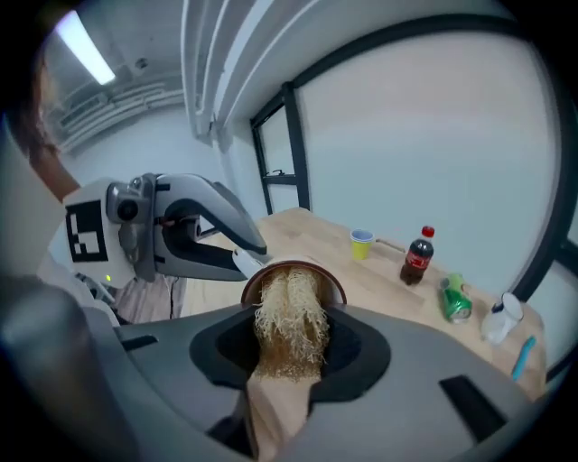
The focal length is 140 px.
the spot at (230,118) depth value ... 142 centimeters.
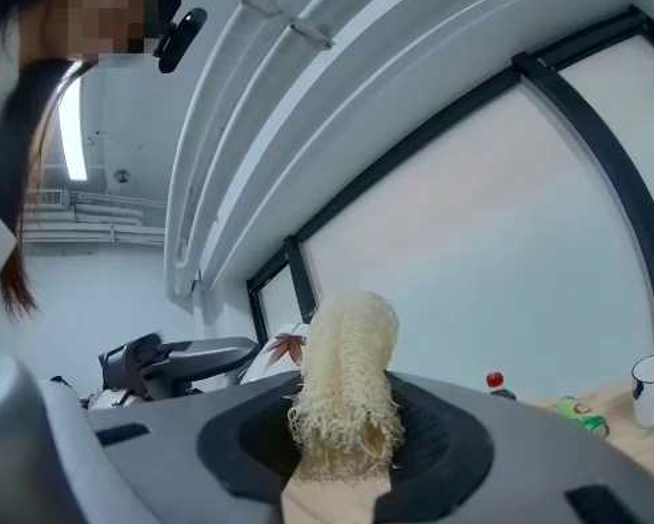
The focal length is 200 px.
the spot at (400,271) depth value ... 91 centimeters.
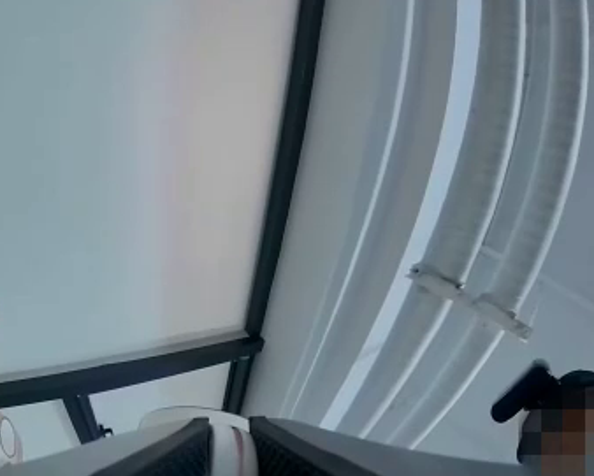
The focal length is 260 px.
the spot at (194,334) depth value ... 105 centimeters.
